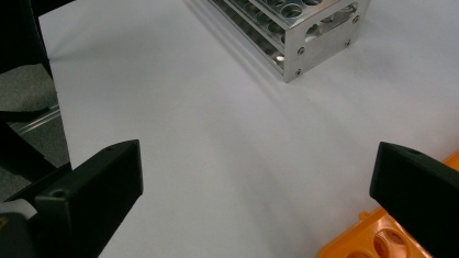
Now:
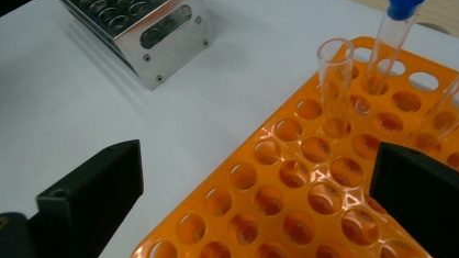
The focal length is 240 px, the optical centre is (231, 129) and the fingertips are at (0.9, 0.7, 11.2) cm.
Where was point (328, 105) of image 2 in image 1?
out of view
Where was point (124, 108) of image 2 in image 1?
[258, 95]
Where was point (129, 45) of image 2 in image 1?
[296, 36]
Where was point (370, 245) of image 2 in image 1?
out of view
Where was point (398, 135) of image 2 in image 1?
out of view
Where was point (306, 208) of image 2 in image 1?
out of view
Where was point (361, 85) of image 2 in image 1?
out of view
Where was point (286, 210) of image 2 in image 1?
out of view
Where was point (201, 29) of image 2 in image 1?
[353, 28]
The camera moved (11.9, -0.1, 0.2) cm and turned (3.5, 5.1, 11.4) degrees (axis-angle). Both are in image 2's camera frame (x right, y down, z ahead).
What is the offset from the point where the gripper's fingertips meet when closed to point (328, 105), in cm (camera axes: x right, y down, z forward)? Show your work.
Same point in image 1: out of view, so can't triangulate
Depth by eye: about 13.4 cm
Right of the camera = (x - centre x) * depth / focal length = (328 - 231) * 13.4 / 240 = 5.4 cm
Down from the camera = (y - centre y) * depth / focal length = (105 - 129) * 13.4 / 240 = -1.3 cm
From the fingertips = (right, down, depth) - fingertips = (5.4, -1.3, 13.4) - (0.9, 0.7, 11.2) = (4.5, -2.0, 2.2) cm
Between the fingers? no
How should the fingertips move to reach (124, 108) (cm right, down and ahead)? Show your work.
Same point in image 1: (258, 95)
Lens distortion: small
Without the rotation = (258, 95) rotated by (-3.5, -5.1, -11.4) degrees = (231, 107)
Disparity in x = 231 - 124 = 107 px
Pixels from centre = 231 - 231 = 0 px
Depth = (focal length * move right - pixels from centre * move ahead) / disparity = (240 * 11.9 - 0 * 0.2) / 107 = (2856 - 0) / 107 = 2856 / 107 = 26.7 cm
Right of the camera = (x - centre x) * depth / focal length = (124 - 231) * 26.7 / 240 = -11.9 cm
Down from the camera = (y - centre y) * depth / focal length = (108 - 129) * 26.7 / 240 = -2.3 cm
From the fingertips = (right, down, depth) - fingertips = (-11.9, -2.3, 26.7) - (0.9, 0.7, 11.2) = (-12.8, -3.0, 15.5) cm
Between the fingers? no
